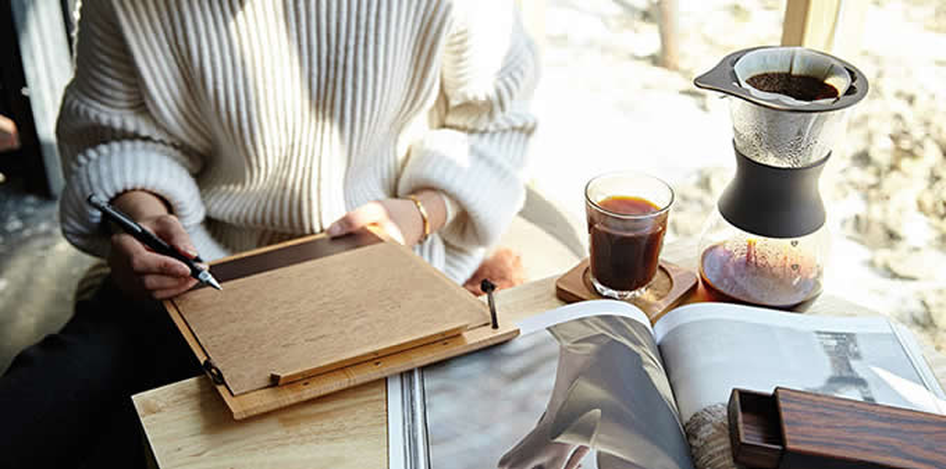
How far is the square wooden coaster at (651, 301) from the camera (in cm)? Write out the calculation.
Edges: (554, 286), (695, 290)
True span ≈ 13.3 cm
Apparent span = √((695 − 554)² + (290 − 286)²) = 141 px
Focal length ≈ 810 px
Distance from the camera = focal length × true span ÷ apparent span = 810 × 13.3 ÷ 141 = 76.4 cm
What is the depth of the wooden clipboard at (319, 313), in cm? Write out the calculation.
Edges: (164, 302), (517, 333)
True span ≈ 29.5 cm
Apparent span = √((517 − 164)² + (333 − 302)²) = 354 px
Distance from the camera = focal length × true span ÷ apparent span = 810 × 29.5 ÷ 354 = 67.5 cm
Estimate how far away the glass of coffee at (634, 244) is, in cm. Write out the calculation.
Edges: (629, 172), (629, 298)
True span ≈ 11.5 cm
Apparent span = 298 − 172 = 126 px
Distance from the camera = focal length × true span ÷ apparent span = 810 × 11.5 ÷ 126 = 73.9 cm
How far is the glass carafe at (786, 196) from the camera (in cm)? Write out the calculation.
Edges: (796, 47), (737, 301)
True span ≈ 22.0 cm
Apparent span = √((796 − 737)² + (301 − 47)²) = 261 px
Distance from the camera = focal length × true span ÷ apparent span = 810 × 22.0 ÷ 261 = 68.3 cm
